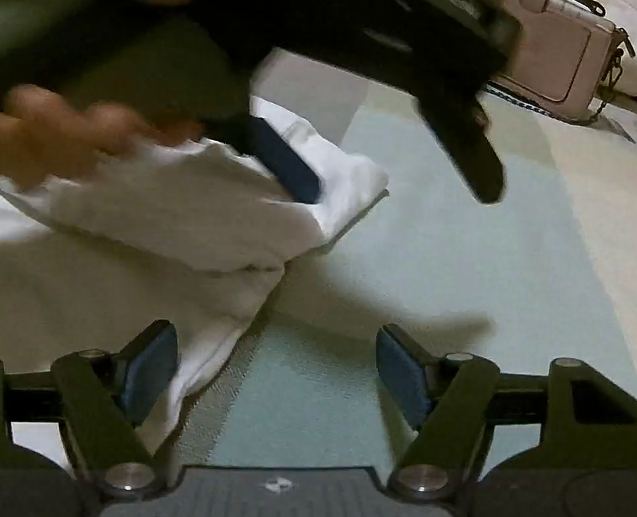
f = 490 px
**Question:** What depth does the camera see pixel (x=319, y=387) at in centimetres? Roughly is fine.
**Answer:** 17

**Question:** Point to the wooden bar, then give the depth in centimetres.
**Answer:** Wooden bar not found

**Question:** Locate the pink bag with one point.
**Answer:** (x=561, y=59)

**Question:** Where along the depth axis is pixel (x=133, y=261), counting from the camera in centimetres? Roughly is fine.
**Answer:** 19

